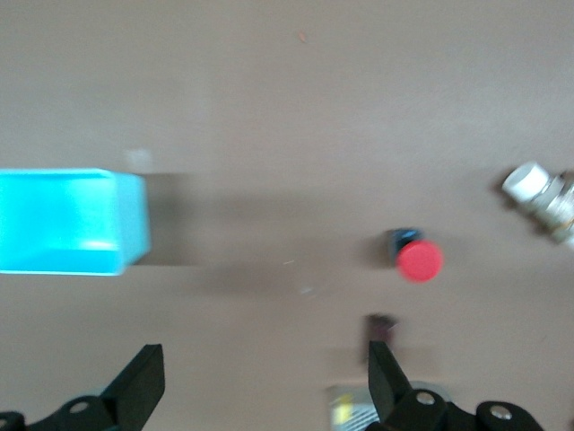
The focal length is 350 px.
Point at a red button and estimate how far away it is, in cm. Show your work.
Pixel: (419, 259)
Endpoints: (404, 277), (435, 245)
Apparent size = sqrt((435 - 404)**2 + (277 - 245)**2) = 45 px
Real size ~ 4.0 cm
Distance from the camera = focal length * real size / apparent size = 350 * 4.0 / 45 = 31.1 cm
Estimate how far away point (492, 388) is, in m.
0.403
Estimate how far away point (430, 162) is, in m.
0.372
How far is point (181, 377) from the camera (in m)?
0.445
